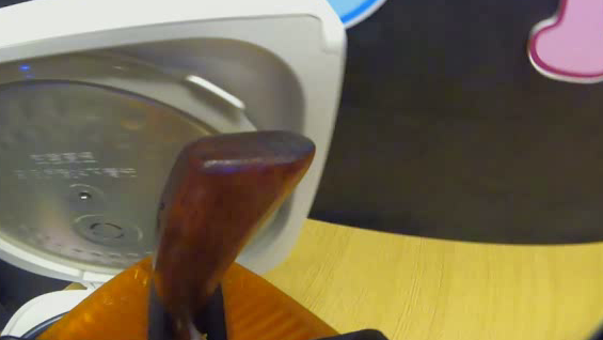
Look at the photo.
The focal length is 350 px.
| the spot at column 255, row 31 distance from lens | 9.4 cm. |
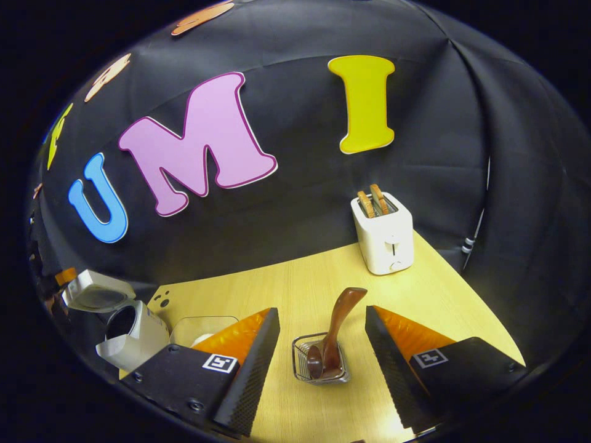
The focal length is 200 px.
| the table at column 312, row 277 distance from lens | 53.3 cm. |
